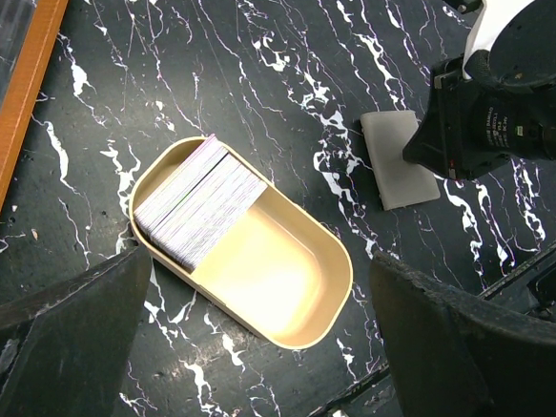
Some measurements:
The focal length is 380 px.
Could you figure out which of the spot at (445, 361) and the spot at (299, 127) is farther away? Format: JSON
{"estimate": "spot at (299, 127)"}

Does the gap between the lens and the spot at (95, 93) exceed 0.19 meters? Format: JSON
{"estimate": true}

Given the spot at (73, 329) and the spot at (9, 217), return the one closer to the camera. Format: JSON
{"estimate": "spot at (73, 329)"}

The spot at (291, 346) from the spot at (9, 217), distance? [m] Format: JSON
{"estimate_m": 0.233}

